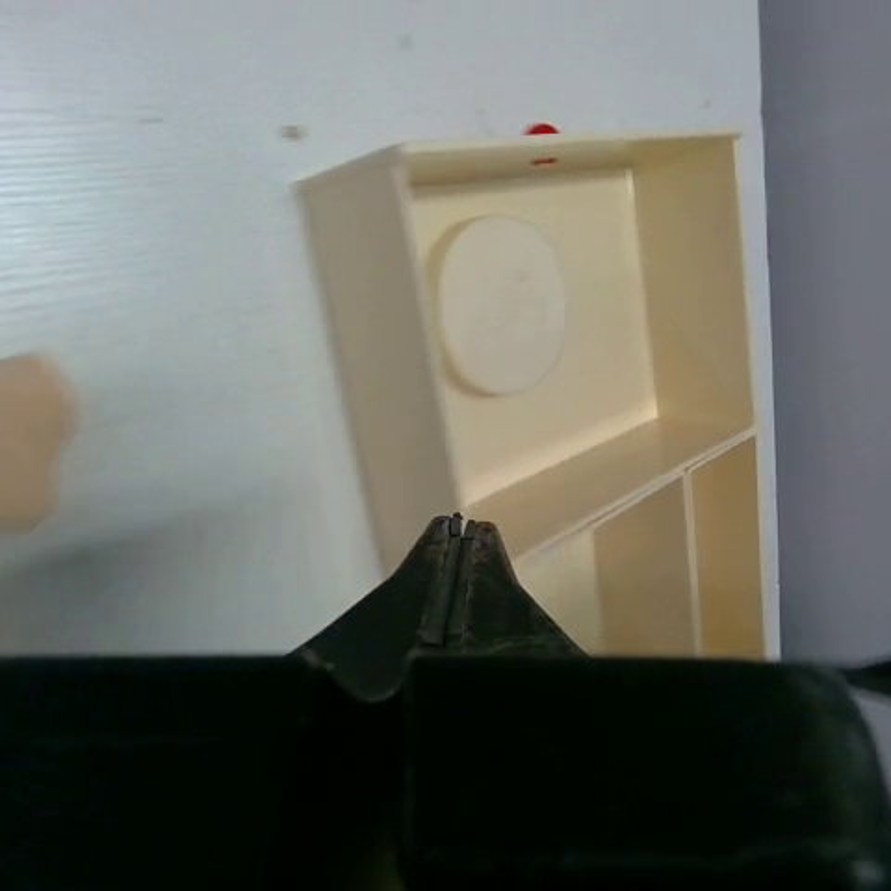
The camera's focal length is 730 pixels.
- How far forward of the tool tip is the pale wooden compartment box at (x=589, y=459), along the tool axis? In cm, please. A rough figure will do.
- About 17 cm.
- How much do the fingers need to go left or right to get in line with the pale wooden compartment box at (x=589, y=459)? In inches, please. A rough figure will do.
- 2 in right, roughly.
